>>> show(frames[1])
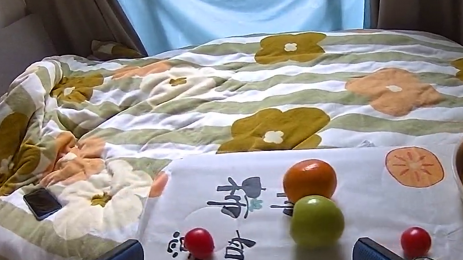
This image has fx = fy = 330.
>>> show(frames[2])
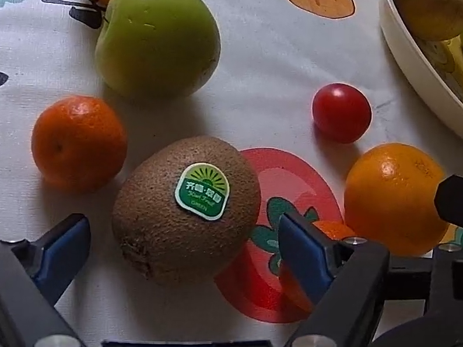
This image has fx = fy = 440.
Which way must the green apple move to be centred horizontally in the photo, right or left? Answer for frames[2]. right
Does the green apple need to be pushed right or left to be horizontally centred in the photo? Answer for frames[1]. left
